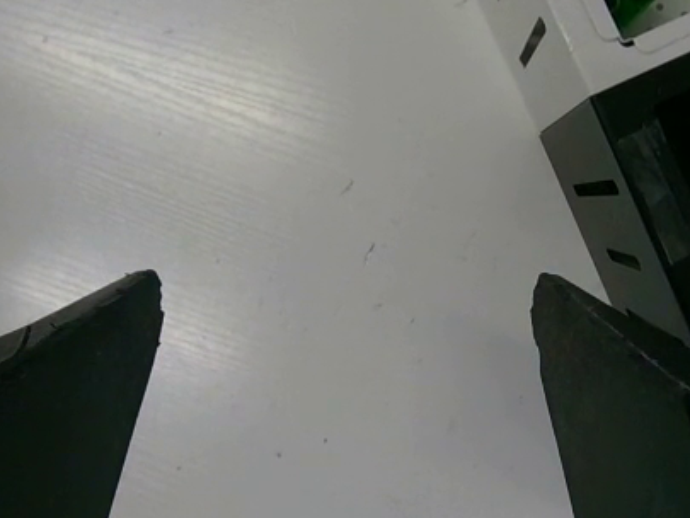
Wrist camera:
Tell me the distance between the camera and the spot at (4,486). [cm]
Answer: Around 9.2 cm.
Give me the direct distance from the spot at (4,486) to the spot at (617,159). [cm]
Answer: Around 19.4 cm.
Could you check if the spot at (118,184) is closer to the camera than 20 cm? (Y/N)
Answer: N.
